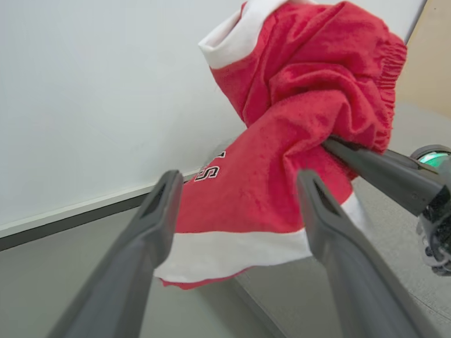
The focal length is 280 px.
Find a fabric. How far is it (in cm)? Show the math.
Location: (305, 57)
Endpoints: (260, 264), (312, 0)
Apparent span = sqrt((312 - 260)^2 + (264 - 0)^2) = 269 px
Actual span ≈ 17.4 cm
Depth = focal length * actual span / apparent span = 280 * 17.4 / 269 = 18.1 cm
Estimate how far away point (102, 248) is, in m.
0.710
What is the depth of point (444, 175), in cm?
17.7
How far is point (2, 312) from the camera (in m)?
0.540
